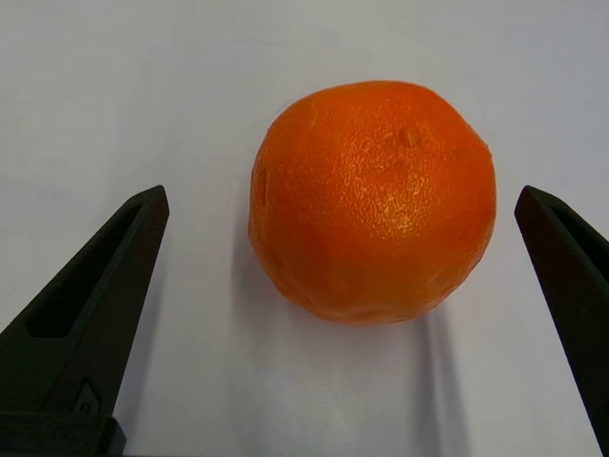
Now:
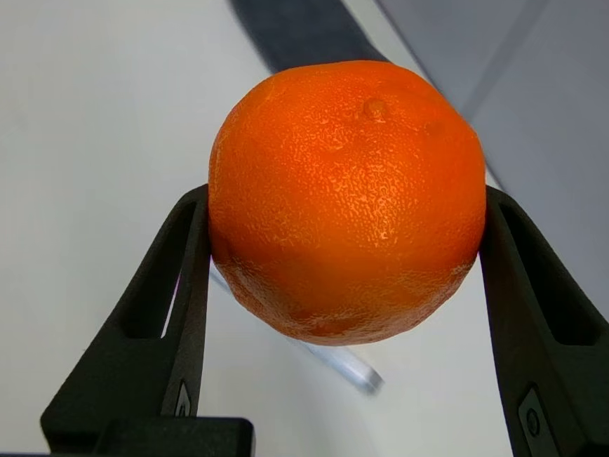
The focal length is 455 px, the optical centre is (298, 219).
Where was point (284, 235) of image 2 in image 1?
moved
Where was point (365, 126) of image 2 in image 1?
moved
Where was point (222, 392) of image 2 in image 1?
out of view
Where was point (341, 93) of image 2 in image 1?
moved
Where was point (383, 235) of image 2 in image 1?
moved
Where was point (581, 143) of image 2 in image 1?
out of view
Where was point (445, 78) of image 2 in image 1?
out of view
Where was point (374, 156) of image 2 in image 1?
moved
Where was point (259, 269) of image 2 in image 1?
on the gripper
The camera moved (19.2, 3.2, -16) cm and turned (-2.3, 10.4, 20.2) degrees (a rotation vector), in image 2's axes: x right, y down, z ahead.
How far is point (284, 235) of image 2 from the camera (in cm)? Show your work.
In image 1: it moved, so can't triangulate
Depth by eye ≈ 9.7 cm
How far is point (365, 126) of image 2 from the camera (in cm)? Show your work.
In image 1: it moved, so can't triangulate
Depth by eye ≈ 9.9 cm
